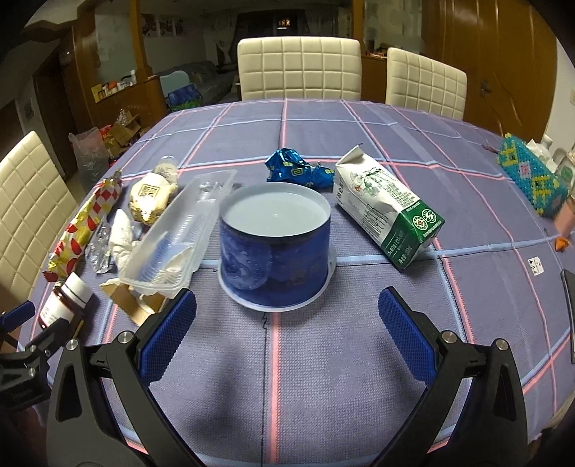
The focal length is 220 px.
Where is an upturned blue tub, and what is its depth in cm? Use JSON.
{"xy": [275, 248], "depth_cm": 11.2}
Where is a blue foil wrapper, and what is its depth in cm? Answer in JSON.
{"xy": [295, 171], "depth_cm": 22.4}
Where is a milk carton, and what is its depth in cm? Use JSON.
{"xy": [388, 212], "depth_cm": 15.6}
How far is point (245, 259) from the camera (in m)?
0.118
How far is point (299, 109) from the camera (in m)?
0.457
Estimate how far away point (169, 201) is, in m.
0.213
